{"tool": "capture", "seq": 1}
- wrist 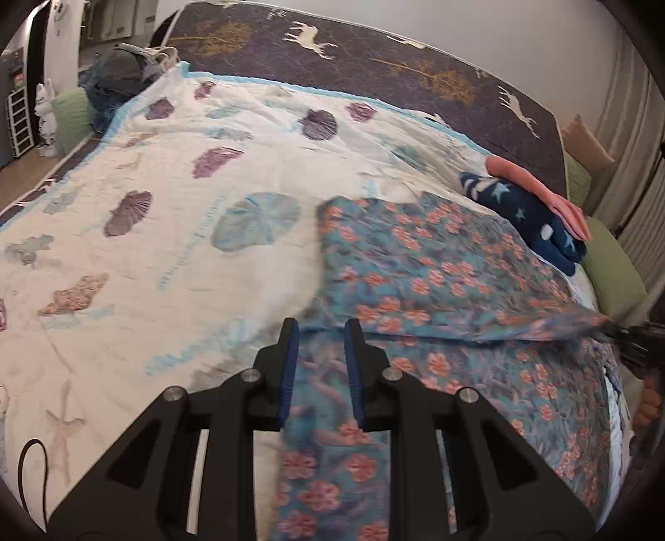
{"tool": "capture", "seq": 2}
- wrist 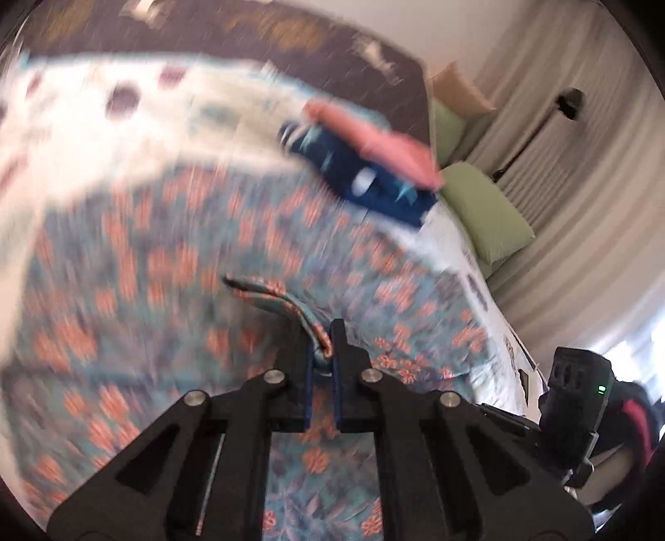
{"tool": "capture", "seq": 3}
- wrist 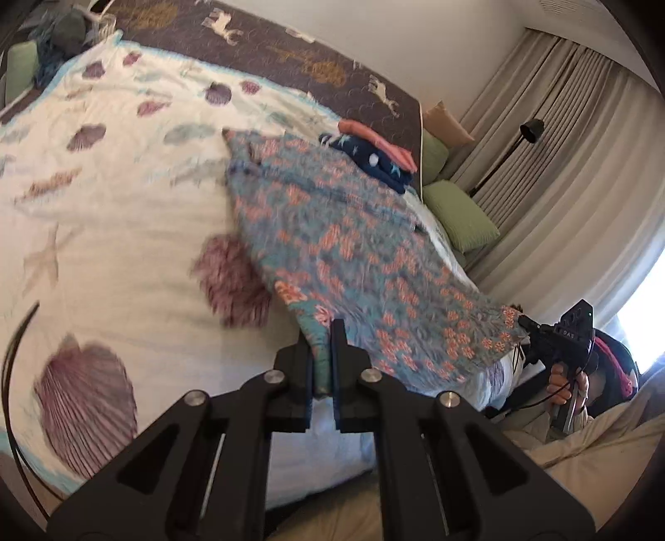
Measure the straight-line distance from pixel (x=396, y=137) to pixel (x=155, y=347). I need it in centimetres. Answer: About 141.8 centimeters.
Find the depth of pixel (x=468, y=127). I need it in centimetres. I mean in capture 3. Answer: About 149.1 centimeters.
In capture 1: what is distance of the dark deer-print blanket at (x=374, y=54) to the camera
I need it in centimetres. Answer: About 73.9 centimeters.
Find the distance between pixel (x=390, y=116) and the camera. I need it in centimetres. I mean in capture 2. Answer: About 85.2 centimeters.
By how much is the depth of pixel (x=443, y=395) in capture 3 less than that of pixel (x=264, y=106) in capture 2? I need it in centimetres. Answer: 49.4 centimeters.
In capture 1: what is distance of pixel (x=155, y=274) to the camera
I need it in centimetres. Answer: About 24.2 centimeters.
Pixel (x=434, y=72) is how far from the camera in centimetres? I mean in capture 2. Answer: About 99.3 centimeters.
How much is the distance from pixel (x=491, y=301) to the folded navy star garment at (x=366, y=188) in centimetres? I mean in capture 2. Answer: About 56.5 centimeters.
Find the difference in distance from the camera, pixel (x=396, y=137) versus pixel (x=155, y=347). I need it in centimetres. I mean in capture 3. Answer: About 109.1 centimeters.
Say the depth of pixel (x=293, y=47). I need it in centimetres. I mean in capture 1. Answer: About 72.4 centimeters.
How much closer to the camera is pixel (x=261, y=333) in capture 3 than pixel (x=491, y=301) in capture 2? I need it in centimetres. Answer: 43.7 centimeters.
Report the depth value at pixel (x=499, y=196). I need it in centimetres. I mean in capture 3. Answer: About 125.0 centimeters.
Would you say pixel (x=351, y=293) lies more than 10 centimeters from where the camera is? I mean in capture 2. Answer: Yes.
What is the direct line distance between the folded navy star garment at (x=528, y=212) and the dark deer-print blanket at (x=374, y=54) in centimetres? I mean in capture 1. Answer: About 84.2 centimeters.
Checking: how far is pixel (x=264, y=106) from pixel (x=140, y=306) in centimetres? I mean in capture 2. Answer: About 59.7 centimeters.
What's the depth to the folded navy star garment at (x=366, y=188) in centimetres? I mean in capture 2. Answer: About 34.5 centimeters.
